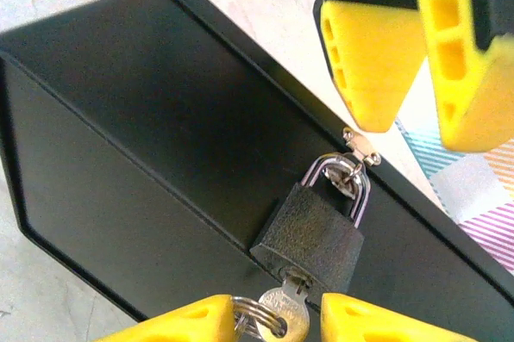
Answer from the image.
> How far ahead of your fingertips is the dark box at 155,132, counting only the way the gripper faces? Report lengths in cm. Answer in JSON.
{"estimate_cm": 4.1}
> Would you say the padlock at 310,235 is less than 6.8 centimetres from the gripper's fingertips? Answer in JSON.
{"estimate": true}
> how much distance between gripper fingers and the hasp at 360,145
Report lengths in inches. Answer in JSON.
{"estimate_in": 3.5}
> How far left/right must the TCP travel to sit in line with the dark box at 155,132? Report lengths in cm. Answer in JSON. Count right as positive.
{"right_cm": -4.0}
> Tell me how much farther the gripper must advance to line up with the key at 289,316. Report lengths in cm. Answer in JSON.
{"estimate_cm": 0.5}
